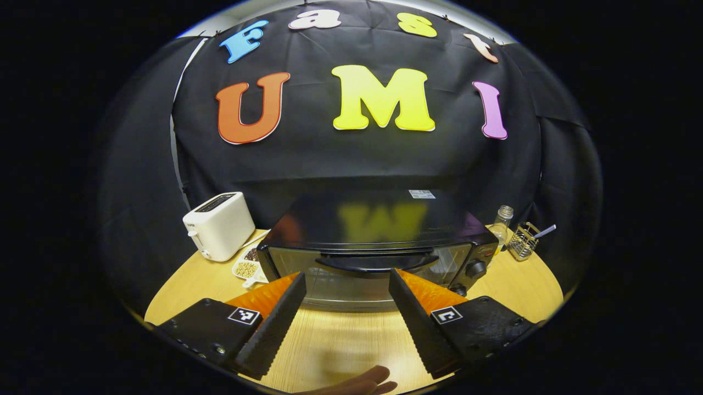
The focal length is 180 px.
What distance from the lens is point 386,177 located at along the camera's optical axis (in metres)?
0.529

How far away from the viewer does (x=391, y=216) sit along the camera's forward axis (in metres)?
0.245

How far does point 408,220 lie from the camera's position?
0.231 m

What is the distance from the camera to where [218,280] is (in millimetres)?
299

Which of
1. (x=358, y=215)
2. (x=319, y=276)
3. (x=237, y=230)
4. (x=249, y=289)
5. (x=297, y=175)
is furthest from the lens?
(x=297, y=175)

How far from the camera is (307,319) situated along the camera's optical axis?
0.788 ft

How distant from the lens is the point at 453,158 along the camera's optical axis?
19.91 inches

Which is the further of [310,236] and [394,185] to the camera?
[394,185]

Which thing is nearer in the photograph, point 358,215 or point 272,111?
point 358,215

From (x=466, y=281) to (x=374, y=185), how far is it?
40.0cm

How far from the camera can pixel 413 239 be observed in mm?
190

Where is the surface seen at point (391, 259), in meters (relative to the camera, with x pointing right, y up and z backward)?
(0.044, -0.070, -0.173)

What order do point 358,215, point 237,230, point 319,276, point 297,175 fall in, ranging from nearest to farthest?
1. point 319,276
2. point 358,215
3. point 237,230
4. point 297,175

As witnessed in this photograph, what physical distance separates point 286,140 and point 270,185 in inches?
6.73

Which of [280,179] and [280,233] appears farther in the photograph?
[280,179]

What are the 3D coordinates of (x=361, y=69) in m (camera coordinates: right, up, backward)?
(0.037, 0.487, -0.414)

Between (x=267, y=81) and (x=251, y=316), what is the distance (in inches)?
26.38

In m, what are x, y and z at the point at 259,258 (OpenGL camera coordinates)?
(-0.112, -0.080, -0.186)

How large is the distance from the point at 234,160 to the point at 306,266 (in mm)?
523

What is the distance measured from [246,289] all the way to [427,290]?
37.3 cm

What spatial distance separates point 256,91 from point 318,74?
22.0cm

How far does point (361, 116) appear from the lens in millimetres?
470

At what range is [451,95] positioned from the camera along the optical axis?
437mm
